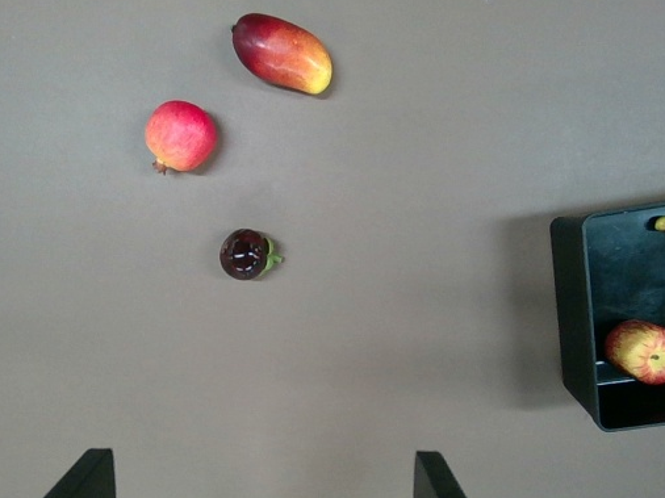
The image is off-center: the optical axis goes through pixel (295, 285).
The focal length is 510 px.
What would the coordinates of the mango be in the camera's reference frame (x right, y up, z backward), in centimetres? [-1.5, 25.5, -55.7]
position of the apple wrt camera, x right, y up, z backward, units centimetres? [40.0, -7.5, -57.4]
